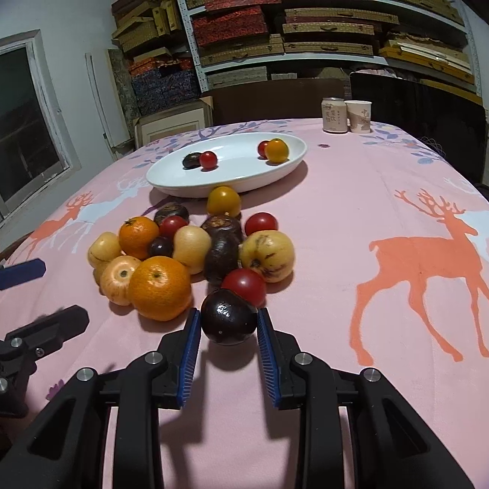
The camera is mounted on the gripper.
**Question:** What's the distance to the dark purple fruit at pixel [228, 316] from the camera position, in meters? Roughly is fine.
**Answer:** 0.11 m

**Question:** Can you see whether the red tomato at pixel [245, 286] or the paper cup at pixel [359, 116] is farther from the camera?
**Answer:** the paper cup

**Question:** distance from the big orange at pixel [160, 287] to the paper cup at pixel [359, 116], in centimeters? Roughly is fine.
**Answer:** 58 cm

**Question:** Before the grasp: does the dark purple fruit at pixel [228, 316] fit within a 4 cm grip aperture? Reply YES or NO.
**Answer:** YES

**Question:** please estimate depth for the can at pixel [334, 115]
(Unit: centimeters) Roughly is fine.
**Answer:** 44 cm

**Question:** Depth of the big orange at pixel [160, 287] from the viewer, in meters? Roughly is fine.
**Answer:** 0.15 m

